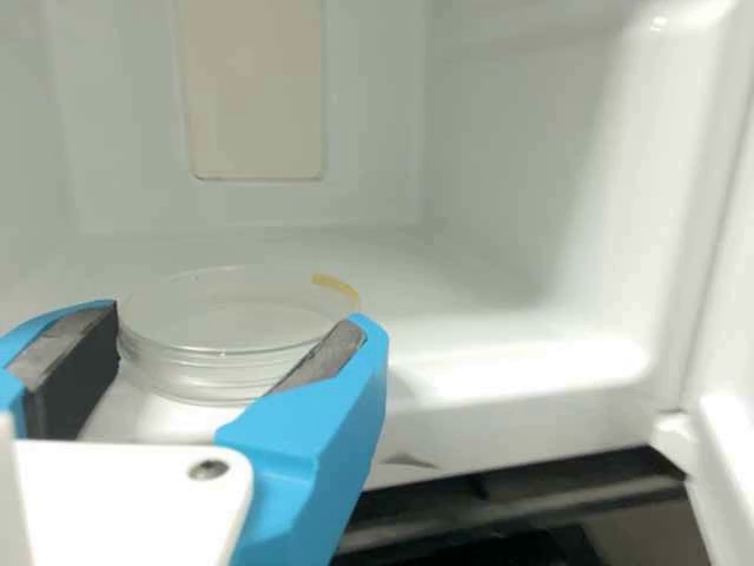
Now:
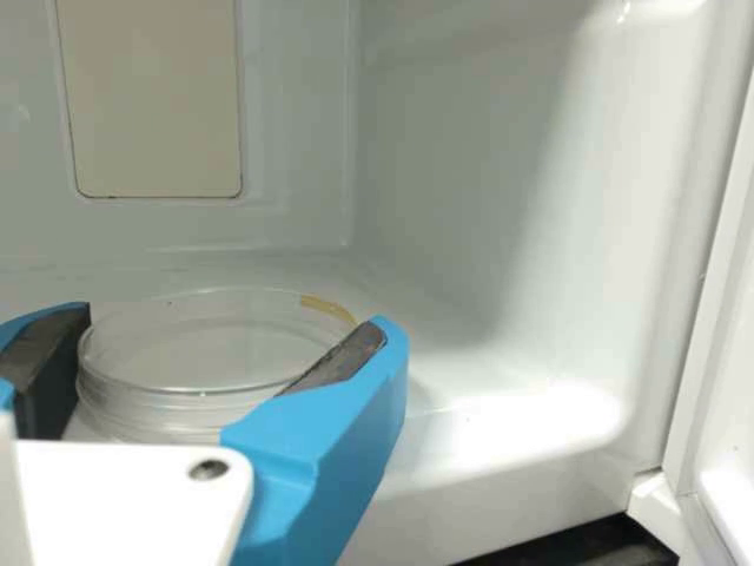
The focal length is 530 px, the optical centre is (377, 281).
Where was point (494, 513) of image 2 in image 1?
[537, 432]
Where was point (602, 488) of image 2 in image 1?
[628, 423]
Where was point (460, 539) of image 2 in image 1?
[508, 450]
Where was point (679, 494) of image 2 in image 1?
[692, 427]
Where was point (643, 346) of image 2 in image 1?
[663, 303]
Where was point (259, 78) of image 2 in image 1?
[339, 95]
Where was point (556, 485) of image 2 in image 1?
[589, 414]
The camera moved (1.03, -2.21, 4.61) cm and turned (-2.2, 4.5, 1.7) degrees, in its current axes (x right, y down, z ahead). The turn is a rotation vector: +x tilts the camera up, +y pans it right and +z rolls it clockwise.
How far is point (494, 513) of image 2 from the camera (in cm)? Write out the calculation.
Match in image 1: (537, 432)
Lens distortion: small
Corrected for the turn = (537, 432) rotated by (2.2, -4.5, -1.7) degrees = (495, 403)
Parallax in y = 403 - 513 = -110 px
Pixels from centre = 403 - 281 = 122 px
Depth = (focal length × move down - pixels from centre × move ahead) / parallax = (530 × (-2.21) - 122 × 4.61) / (-110) = (-1171.3 - 562.42) / (-110) = -1733.72 / (-110) = 15.8 cm
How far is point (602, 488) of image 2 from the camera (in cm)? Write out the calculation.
Match in image 1: (628, 423)
Lens distortion: small
Corrected for the turn = (628, 423) rotated by (2.2, -4.5, -1.7) degrees = (580, 391)
Parallax in y = 391 - 488 = -97 px
Pixels from centre = 391 - 281 = 110 px
Depth = (focal length × move down - pixels from centre × move ahead) / parallax = (530 × (-2.21) - 110 × 4.61) / (-97) = (-1171.3 - 507.1) / (-97) = -1678.4 / (-97) = 17.3 cm
